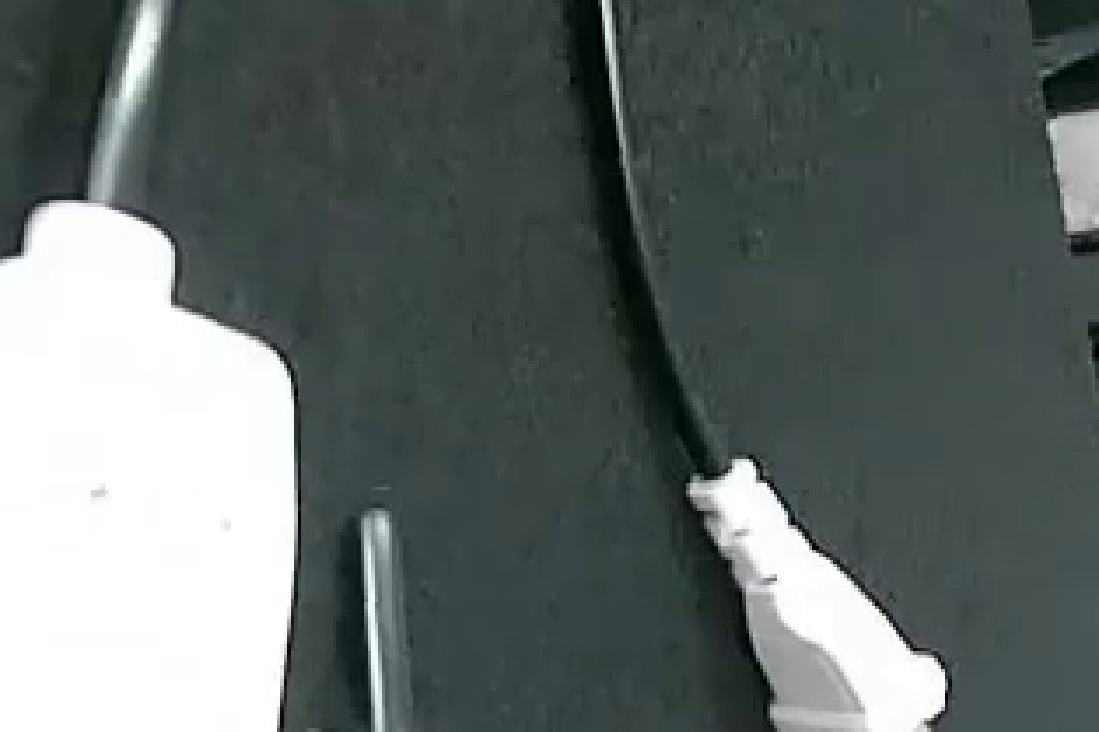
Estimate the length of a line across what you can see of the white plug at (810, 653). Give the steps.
Real size ≈ 1.7 cm
Edges: (771, 690), (869, 599)
Size in the image = √((869 - 771)² + (690 - 599)²) = 134 px
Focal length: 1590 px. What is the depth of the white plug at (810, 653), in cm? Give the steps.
Distance from the camera = focal length × real size / size in the image = 1590 × 1.7 / 134 = 20.2 cm
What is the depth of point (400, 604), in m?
0.154
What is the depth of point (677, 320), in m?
0.198
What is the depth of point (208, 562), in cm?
12.1
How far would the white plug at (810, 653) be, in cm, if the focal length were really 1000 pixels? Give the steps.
Distance from the camera = focal length × real size / size in the image = 1000 × 1.7 / 134 = 12.7 cm
